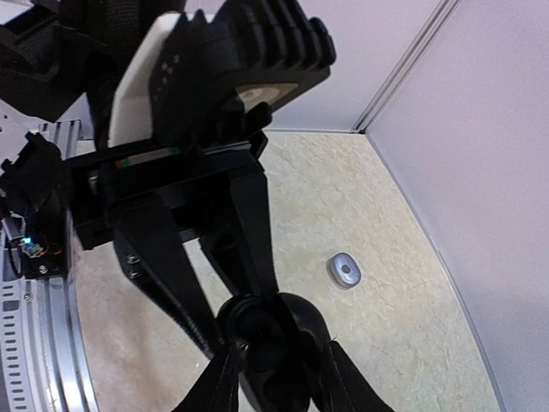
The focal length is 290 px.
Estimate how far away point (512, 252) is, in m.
0.467
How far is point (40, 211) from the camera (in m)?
0.301
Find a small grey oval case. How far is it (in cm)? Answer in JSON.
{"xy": [344, 269], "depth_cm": 46.8}
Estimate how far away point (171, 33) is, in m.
0.059
